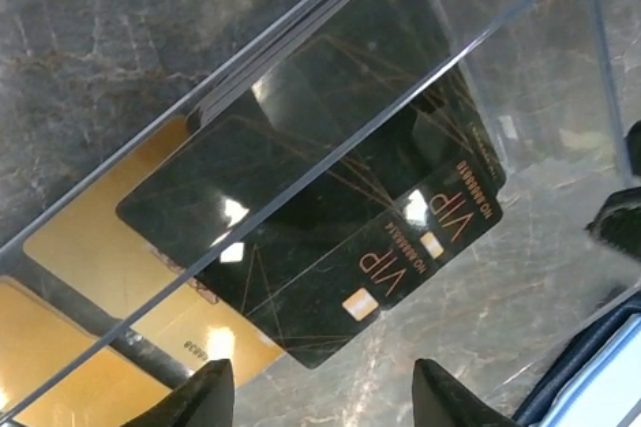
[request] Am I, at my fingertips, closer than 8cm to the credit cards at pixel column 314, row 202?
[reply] yes
